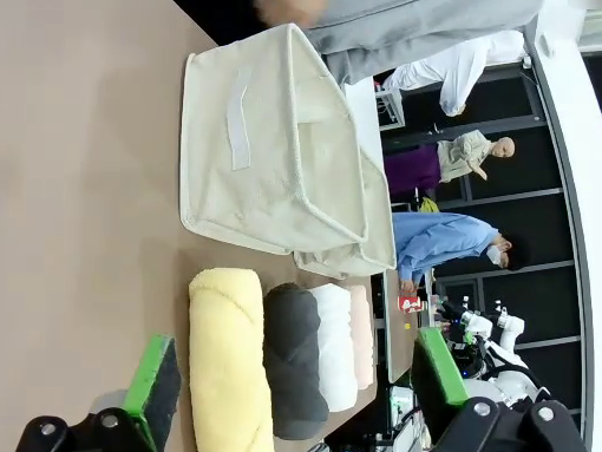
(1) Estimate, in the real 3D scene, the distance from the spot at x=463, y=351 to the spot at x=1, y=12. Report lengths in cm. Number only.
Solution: 128.0
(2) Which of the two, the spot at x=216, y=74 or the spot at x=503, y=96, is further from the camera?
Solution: spot at x=503, y=96
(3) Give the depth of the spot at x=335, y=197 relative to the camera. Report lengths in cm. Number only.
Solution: 67.2
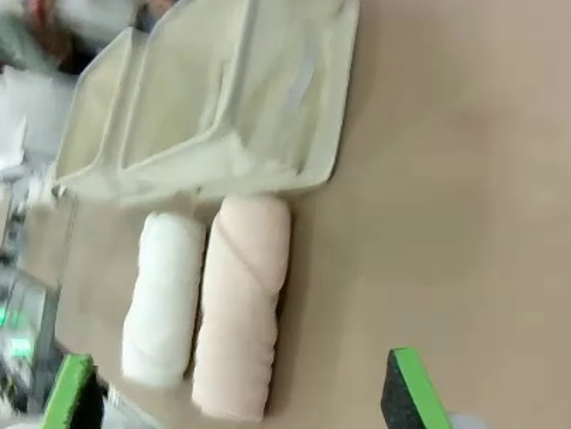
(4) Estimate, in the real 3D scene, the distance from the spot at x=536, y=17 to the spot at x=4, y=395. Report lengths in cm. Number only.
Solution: 232.7
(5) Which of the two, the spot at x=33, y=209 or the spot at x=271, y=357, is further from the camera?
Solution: spot at x=33, y=209
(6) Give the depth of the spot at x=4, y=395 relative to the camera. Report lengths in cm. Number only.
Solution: 191.7
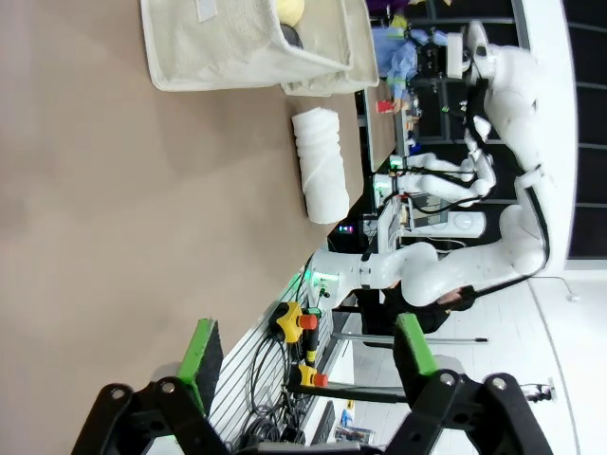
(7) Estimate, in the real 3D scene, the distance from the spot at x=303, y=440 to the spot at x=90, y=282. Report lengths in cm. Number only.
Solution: 90.0
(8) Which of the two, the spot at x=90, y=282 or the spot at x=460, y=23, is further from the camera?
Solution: spot at x=460, y=23
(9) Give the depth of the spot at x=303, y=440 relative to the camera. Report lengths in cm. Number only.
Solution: 90.0
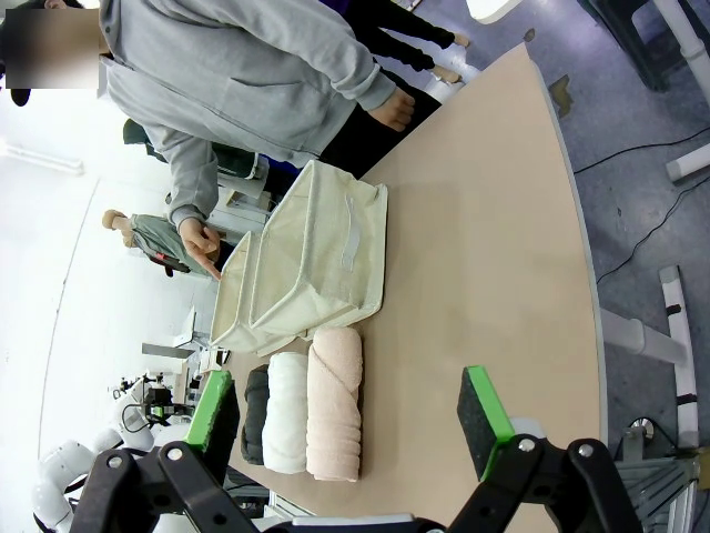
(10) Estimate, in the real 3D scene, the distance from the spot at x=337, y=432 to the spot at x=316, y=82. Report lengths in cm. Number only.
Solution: 57.5
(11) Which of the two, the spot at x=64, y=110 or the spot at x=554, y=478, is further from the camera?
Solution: spot at x=64, y=110
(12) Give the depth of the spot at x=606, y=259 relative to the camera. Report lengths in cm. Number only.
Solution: 110.7
